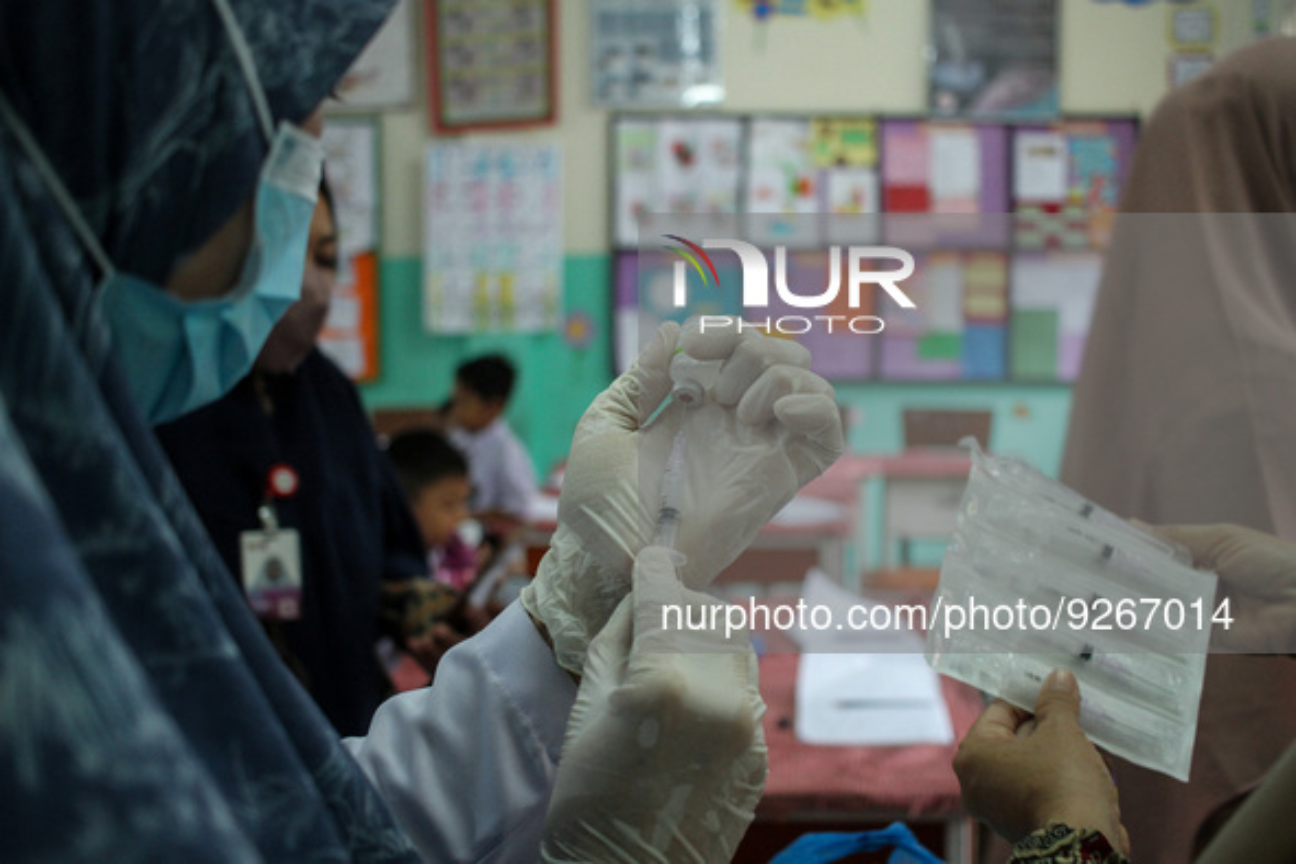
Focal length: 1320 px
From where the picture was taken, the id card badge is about 1418 mm away.
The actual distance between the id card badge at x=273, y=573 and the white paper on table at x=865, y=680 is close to 683 mm.
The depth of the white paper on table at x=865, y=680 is 1544 mm.
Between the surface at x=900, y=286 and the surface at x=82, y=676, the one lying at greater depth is the surface at x=900, y=286.
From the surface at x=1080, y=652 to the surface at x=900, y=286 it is 275 mm.
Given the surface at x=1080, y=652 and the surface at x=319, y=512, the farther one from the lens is the surface at x=319, y=512.
